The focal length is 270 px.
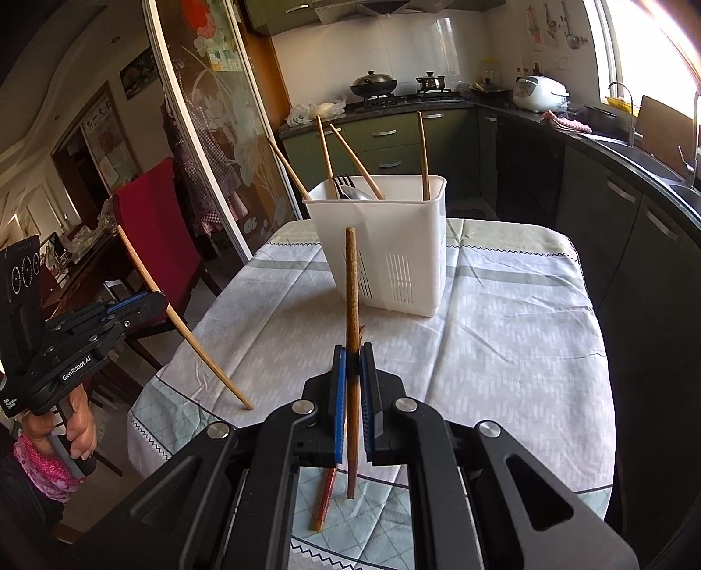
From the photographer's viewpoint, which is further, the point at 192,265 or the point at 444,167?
the point at 444,167

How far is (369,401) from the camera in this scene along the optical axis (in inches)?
3.24

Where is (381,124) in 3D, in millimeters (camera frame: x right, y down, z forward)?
(204, -1002, 1416)

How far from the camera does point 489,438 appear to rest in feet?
0.197

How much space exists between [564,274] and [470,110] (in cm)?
152.7

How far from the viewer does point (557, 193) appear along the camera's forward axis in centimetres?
78.1

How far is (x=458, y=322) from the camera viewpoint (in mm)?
299

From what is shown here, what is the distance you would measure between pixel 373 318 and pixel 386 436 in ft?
0.882

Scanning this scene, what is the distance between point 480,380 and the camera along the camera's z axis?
241mm

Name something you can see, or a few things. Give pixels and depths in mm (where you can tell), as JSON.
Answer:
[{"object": "tablecloth", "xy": [503, 350], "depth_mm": 257}, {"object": "darker chopstick", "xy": [351, 298]}]

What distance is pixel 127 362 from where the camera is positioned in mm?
1471

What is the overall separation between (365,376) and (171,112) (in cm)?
131.7

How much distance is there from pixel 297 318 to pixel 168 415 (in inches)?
9.43

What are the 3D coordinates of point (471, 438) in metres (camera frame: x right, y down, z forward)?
(0.037, 0.045, 0.066)

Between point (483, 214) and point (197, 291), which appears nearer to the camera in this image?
point (483, 214)

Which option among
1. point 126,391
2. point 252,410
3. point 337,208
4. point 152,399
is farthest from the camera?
point 126,391

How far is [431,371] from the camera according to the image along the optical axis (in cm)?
26.6

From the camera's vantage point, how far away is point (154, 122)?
171.8 centimetres
